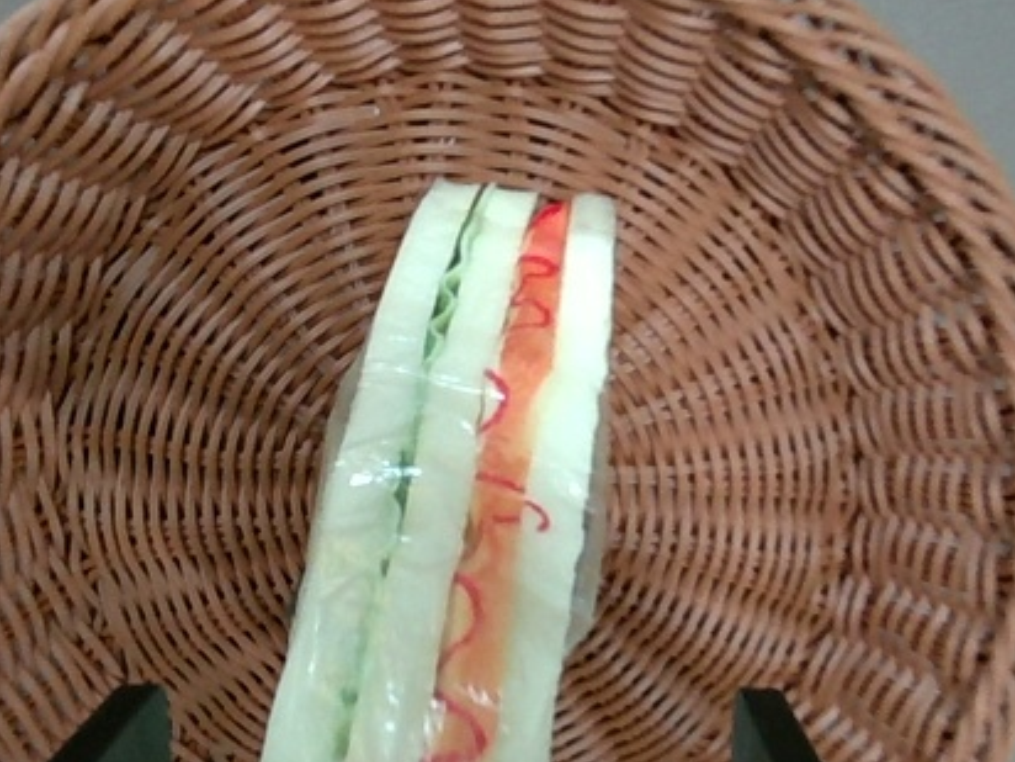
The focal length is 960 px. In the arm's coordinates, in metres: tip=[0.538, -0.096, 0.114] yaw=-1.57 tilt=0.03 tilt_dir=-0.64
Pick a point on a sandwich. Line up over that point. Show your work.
Sandwich: pixel (461, 536)
Where the gripper would land: (458, 703)
Offset right in the image: about 0.001 m
Offset up in the image: about 0.025 m
Image right, in the arm's axes = (cos(yaw), sin(yaw)) = (cos(-1.57), sin(-1.57)) = (0.001, -1.000)
Image up, in the arm's axes = (-sin(yaw), cos(yaw)) = (1.000, 0.001)
Move = offset right * image right + offset up * image up = 0.001 * (0.001, -1.000) + 0.025 * (1.000, 0.001) = (0.025, -0.001) m
Goal = tip + move = (0.538, -0.096) + (0.025, -0.001) = (0.563, -0.097) m
Length of the move = sqrt(0.025^2 + (-0.001)^2) = 0.025 m
Lined up already (within 0.02 m)? 0.025 >= 0.02, so no
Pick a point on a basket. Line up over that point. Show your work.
Basket: pixel (57, 287)
Where the gripper would land: (458, 703)
Offset right in the image: about -0.106 m
Offset up in the image: about 0.069 m
Image right, in the arm's axes = (cos(yaw), sin(yaw)) = (cos(-1.57), sin(-1.57)) = (0.001, -1.000)
Image up, in the arm's axes = (-sin(yaw), cos(yaw)) = (1.000, 0.001)
Move = offset right * image right + offset up * image up = -0.106 * (0.001, -1.000) + 0.069 * (1.000, 0.001) = (0.069, 0.106) m
Goal = tip + move = (0.538, -0.096) + (0.069, 0.106) = (0.607, 0.010) m
Length of the move = sqrt(0.069^2 + 0.106^2) = 0.126 m
Lined up already (within 0.02 m)? 0.126 >= 0.02, so no
